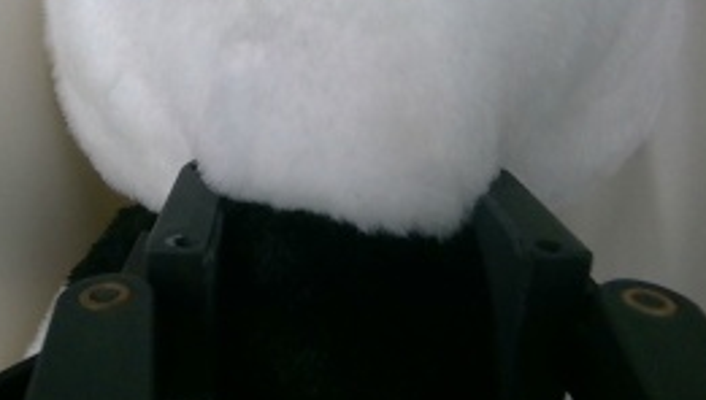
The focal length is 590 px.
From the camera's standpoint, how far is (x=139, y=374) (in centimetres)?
5.4

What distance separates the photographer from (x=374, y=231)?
80mm

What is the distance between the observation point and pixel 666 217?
0.214m

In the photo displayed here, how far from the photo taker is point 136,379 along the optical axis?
0.053 meters

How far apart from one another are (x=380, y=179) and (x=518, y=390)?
0.030m

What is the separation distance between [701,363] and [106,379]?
0.185 feet

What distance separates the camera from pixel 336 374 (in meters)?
0.075

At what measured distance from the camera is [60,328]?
59mm

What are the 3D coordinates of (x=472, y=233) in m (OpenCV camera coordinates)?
(0.016, 0.004, 0.083)

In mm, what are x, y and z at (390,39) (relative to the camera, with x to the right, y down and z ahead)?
(5, -22, 78)

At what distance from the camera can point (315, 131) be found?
7.8 centimetres

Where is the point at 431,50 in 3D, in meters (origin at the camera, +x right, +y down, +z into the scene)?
(0.010, -0.020, 0.079)

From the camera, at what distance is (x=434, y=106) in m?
0.079

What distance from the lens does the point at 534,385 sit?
74mm

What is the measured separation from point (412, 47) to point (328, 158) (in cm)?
1.9

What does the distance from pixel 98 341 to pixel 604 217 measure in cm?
19.2
